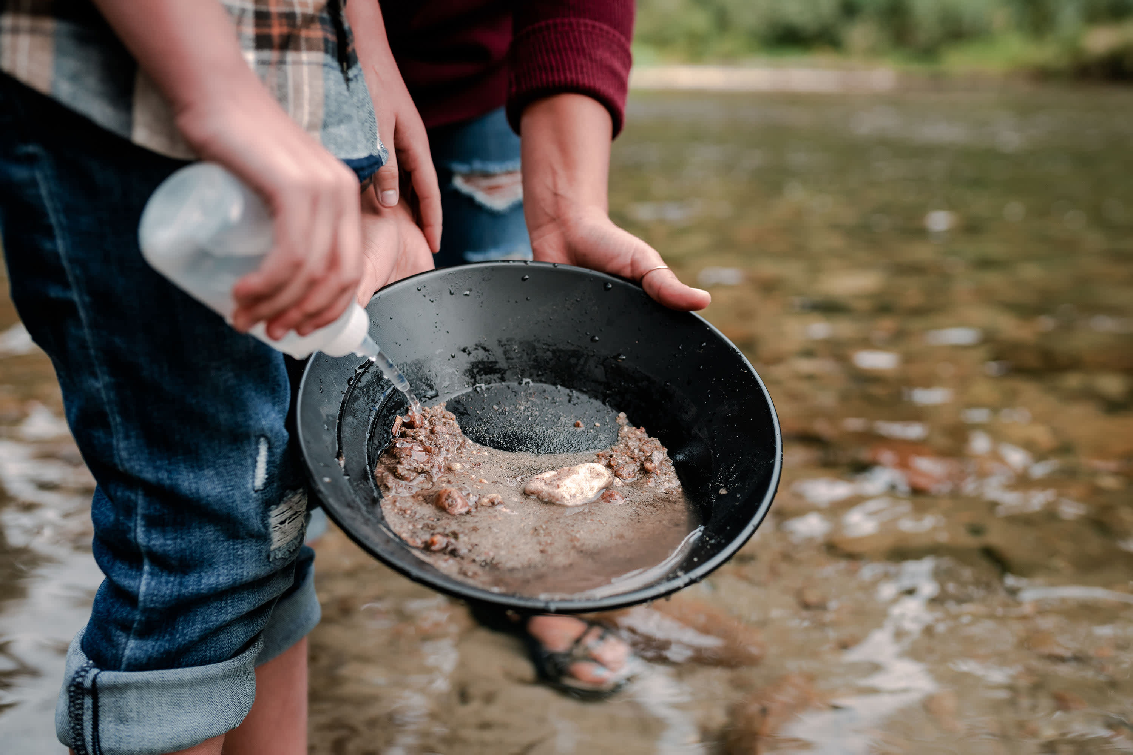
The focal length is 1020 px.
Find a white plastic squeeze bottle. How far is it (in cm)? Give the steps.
Pixel: (229, 249)
Endpoints: (154, 192), (412, 399)
Size in the image = √((412 − 154)² + (399 − 192)²) = 331 px
True size ≈ 21.5 cm
Depth = focal length × true size / size in the image = 1020 × 21.5 / 331 = 66.3 cm
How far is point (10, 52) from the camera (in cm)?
63.1
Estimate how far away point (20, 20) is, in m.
0.632
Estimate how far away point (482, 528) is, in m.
0.839
